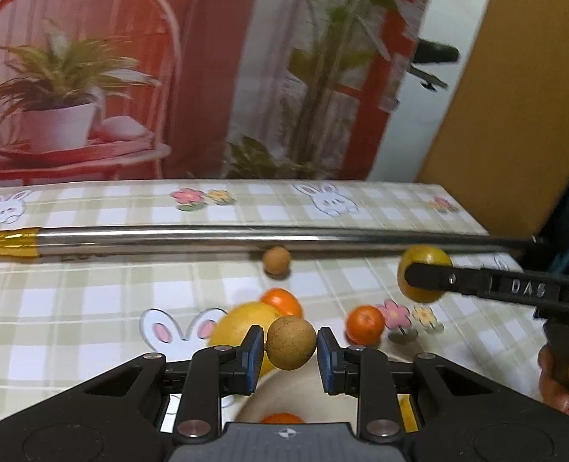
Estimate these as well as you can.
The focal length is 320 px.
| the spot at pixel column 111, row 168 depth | 0.523 meters |
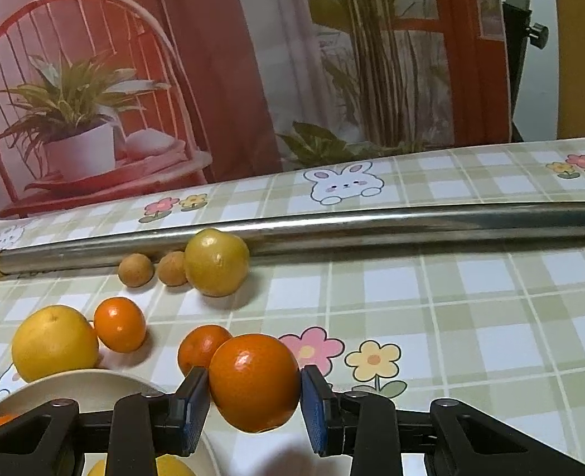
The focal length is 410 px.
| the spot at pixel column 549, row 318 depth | 0.226 meters |
